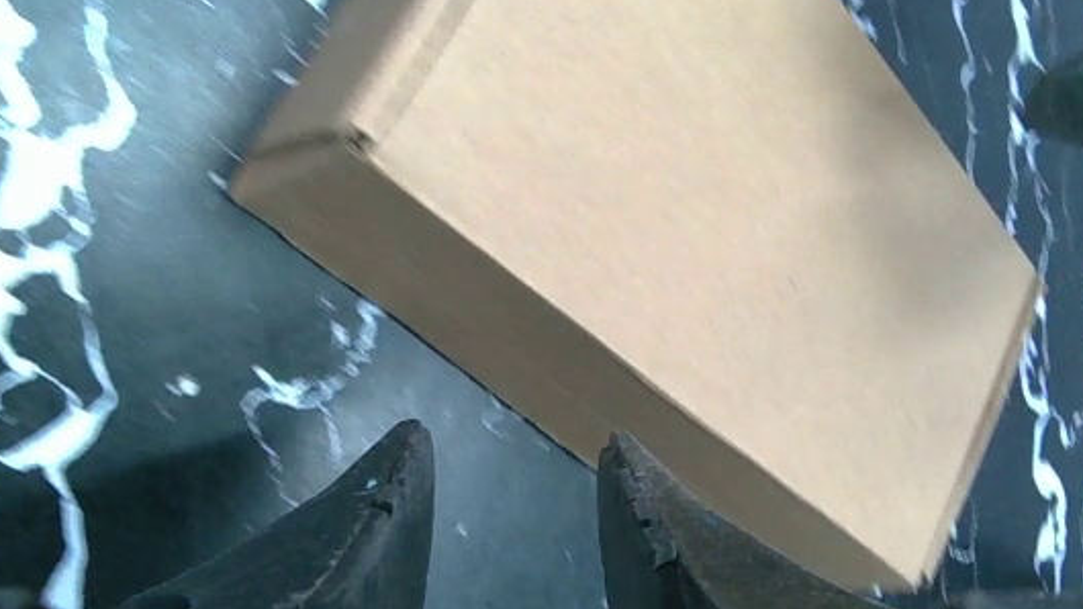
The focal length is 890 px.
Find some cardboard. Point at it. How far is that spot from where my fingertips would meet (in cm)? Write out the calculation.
Where the fingertips would meet: at (511, 447), depth ≈ 14.9 cm
Cardboard: at (603, 158), depth ≈ 15.2 cm
Ahead = object depth - fingertip depth = 15.2 - 14.9 = 0.3 cm
Right of the fingertips ≈ 1.6 cm
Down from the fingertips ≈ -4.9 cm
Straight-line distance = √(ahead² + right² + down²) = √(0.3² + 1.6² + (-4.9)²) = 5.2 cm
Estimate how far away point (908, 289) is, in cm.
20.3
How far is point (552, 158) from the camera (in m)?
0.146
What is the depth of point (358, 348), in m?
0.187
